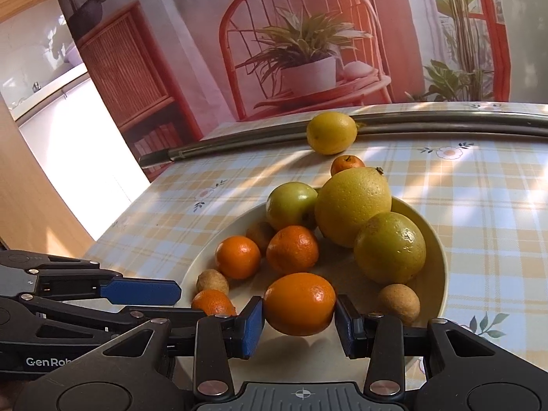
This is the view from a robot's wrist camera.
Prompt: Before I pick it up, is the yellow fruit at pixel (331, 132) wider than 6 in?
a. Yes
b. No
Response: b

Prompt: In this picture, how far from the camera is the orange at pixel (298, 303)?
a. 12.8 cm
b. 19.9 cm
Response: a

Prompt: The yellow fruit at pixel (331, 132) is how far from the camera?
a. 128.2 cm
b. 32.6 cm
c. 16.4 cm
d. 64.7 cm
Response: b

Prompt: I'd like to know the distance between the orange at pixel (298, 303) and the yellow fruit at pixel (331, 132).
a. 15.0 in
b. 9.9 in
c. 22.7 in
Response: b

